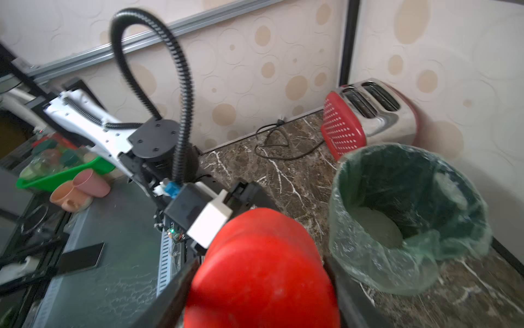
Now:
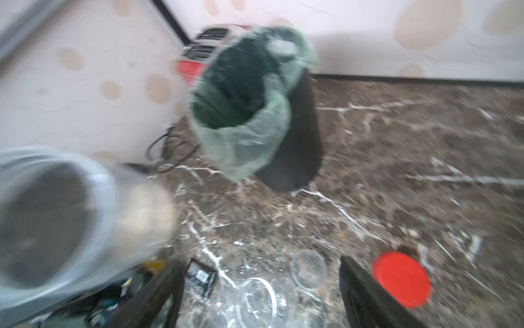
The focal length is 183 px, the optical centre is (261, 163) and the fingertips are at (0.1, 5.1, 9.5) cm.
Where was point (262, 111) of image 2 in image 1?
[405, 253]
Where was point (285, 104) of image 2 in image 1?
[433, 267]
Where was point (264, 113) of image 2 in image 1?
[408, 258]
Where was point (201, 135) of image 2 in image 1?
[338, 211]
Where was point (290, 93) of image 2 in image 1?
[440, 260]
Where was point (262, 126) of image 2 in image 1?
[402, 270]
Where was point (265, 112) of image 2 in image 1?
[409, 258]
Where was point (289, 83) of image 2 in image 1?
[446, 255]
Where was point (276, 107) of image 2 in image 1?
[421, 263]
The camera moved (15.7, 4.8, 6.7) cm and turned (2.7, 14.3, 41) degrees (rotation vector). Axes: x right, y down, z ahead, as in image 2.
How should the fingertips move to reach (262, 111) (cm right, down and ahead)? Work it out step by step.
Same point in image 1: (405, 253)
Lens distortion: small
With the camera's turn undone = (405, 253) rotated by (-2.7, -14.3, -41) degrees = (367, 162)
Parallax in x = 367 − 262 = 105 px
Pixels from centre = 367 − 261 = 106 px
Depth = (focal length × move right − pixels from centre × move ahead) / parallax = (183 × 15.7 − 106 × 6.7) / 105 = (2873.1 − 710.2) / 105 = 2162.9 / 105 = 20.6 cm
Right of the camera ≈ 0.2 cm
Down from the camera ≈ -5.3 cm
From the fingertips = (right, down, depth) − fingertips = (0.2, -5.3, 20.6) − (0.1, 5.1, 9.5) = (0.1, -10.4, 11.1) cm
Would the fingertips close on that exact spot? no
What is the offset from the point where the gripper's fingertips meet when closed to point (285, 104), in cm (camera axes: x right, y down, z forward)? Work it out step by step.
Same point in image 1: (433, 267)
Lens distortion: small
With the camera's turn undone = (433, 267) rotated by (-2.7, -14.3, -41) degrees = (388, 156)
Parallax in x = 388 − 285 = 103 px
Pixels from centre = 388 − 261 = 127 px
Depth = (focal length × move right − pixels from centre × move ahead) / parallax = (183 × 15.7 − 127 × 6.7) / 103 = (2873.1 − 850.9) / 103 = 2022.2 / 103 = 19.6 cm
Right of the camera ≈ 2.6 cm
Down from the camera ≈ -5.8 cm
From the fingertips = (right, down, depth) − fingertips = (2.6, -5.8, 19.6) − (0.1, 5.1, 9.5) = (2.5, -10.9, 10.1) cm
Would the fingertips close on that exact spot? no
